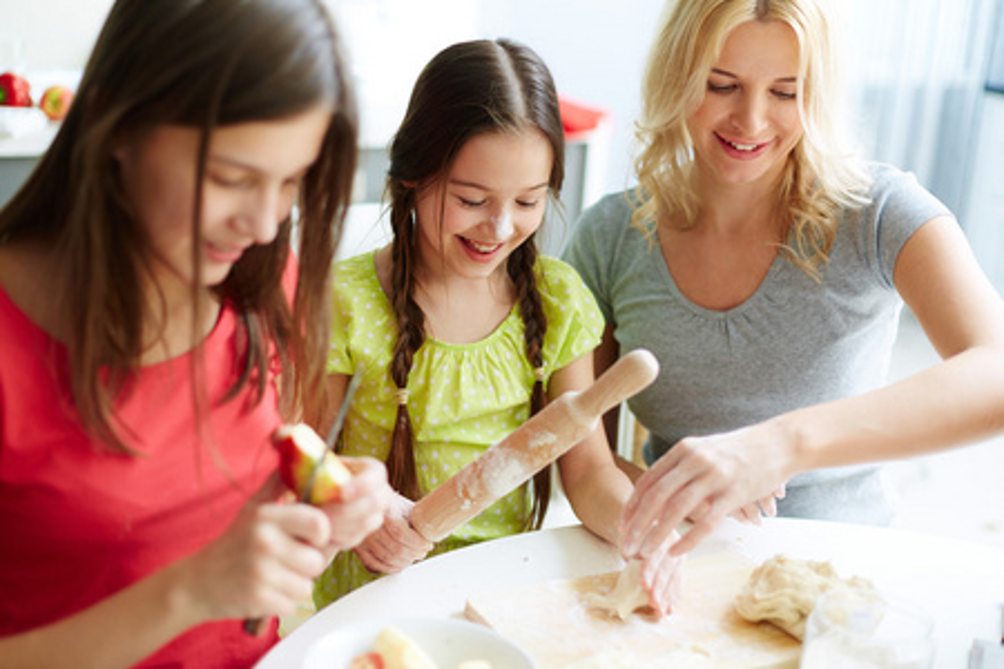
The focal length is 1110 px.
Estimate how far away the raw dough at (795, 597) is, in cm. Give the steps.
Edge pixels: (734, 605), (875, 591)
True span: about 14.7 cm
Span in the image = sqrt((875 - 734)^2 + (605 - 591)^2) = 142 px
Distance = focal length * true span / span in the image = 1110 * 14.7 / 142 = 114.9 cm
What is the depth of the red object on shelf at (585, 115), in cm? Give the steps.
Edge pixels: (560, 116), (607, 116)
True span: about 12.1 cm
Span in the image = 607 - 560 = 47 px
Distance = focal length * true span / span in the image = 1110 * 12.1 / 47 = 285.8 cm
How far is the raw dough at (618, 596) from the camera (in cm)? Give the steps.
Edge pixels: (641, 561), (595, 608)
True span: about 6.8 cm
Span in the image = sqrt((641 - 595)^2 + (608 - 561)^2) = 66 px
Distance = focal length * true span / span in the image = 1110 * 6.8 / 66 = 114.4 cm
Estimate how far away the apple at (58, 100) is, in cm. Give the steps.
Edge pixels: (65, 86), (49, 120)
True span: about 8.8 cm
Span in the image = sqrt((65 - 49)^2 + (120 - 86)^2) = 38 px
Distance = focal length * true span / span in the image = 1110 * 8.8 / 38 = 257.1 cm
